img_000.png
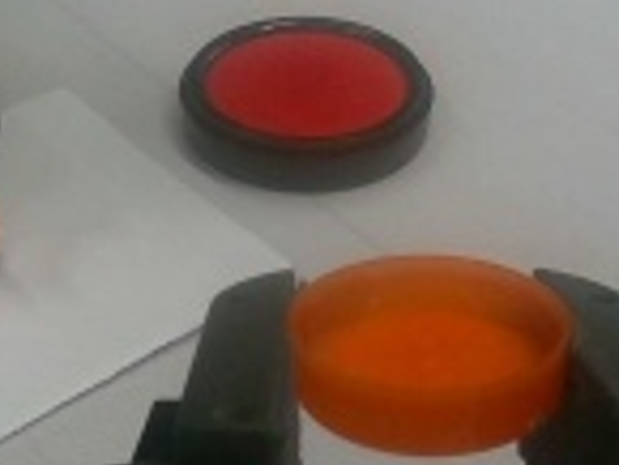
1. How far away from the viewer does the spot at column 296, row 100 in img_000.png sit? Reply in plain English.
Measured from the camera, the spot at column 296, row 100 in img_000.png is 9.8 inches away.
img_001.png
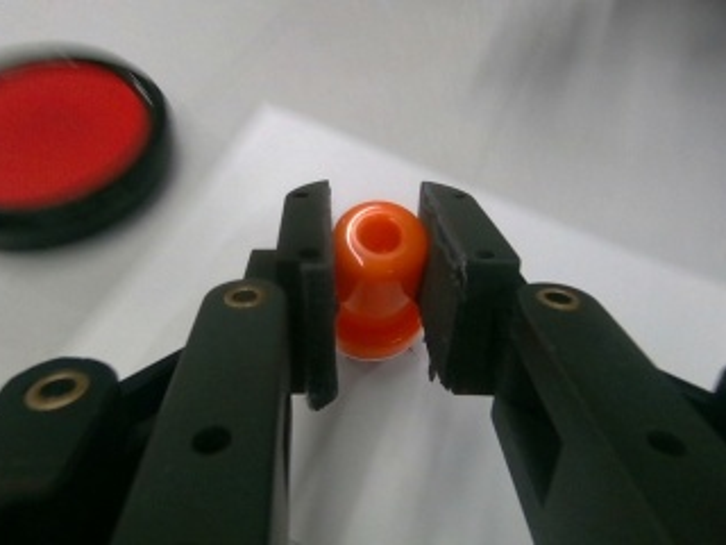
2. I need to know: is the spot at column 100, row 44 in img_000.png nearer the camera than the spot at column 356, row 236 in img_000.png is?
No.
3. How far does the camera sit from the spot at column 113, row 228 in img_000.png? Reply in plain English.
From where the picture was taken, the spot at column 113, row 228 in img_000.png is about 9.0 inches away.
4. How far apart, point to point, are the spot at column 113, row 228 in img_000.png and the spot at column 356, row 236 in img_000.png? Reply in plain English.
The Euclidean distance from the spot at column 113, row 228 in img_000.png to the spot at column 356, row 236 in img_000.png measures 2.3 inches.
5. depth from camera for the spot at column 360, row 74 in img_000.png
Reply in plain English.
In camera coordinates, the spot at column 360, row 74 in img_000.png has a depth of 10.2 inches.
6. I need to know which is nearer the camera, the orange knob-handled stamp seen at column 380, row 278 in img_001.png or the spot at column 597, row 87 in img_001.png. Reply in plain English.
Weighing the orange knob-handled stamp seen at column 380, row 278 in img_001.png against the spot at column 597, row 87 in img_001.png for camera distance, the nearer is the orange knob-handled stamp seen at column 380, row 278 in img_001.png.
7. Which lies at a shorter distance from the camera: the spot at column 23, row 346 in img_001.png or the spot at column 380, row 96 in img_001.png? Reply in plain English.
The nearer to the camera, of the spot at column 23, row 346 in img_001.png and the spot at column 380, row 96 in img_001.png, is the spot at column 23, row 346 in img_001.png.
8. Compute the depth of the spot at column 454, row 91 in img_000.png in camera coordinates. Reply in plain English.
Looking through the camera, the spot at column 454, row 91 in img_000.png is about 10.9 inches away.
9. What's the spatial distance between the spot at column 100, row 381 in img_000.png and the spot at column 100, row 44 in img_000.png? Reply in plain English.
The 3D distance between the spot at column 100, row 381 in img_000.png and the spot at column 100, row 44 in img_000.png comes to 5.4 inches.
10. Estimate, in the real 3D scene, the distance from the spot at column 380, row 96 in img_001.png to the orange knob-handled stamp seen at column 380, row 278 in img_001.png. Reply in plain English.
distance from the spot at column 380, row 96 in img_001.png to the orange knob-handled stamp seen at column 380, row 278 in img_001.png is roughly 4.2 inches
